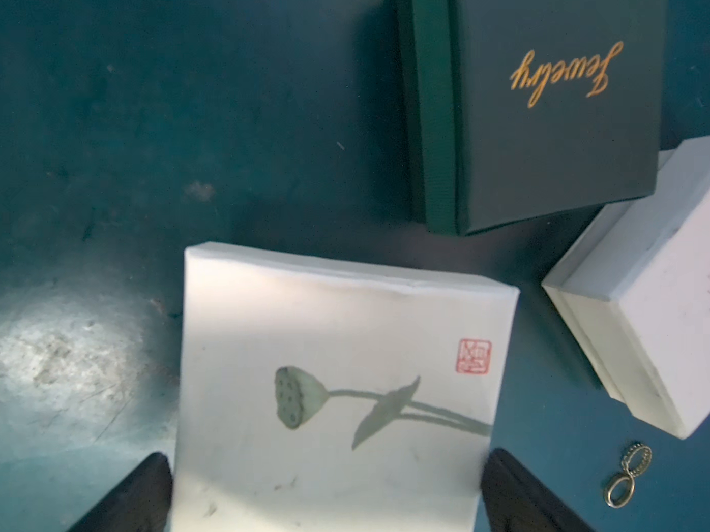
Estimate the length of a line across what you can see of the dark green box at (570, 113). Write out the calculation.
Actual size ≈ 9.0 cm
Edges: (407, 113), (659, 113)
Size in pixels = 659 - 407 = 252 px
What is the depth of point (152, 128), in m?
0.110
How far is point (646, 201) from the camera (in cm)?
14.8
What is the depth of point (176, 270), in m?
0.119
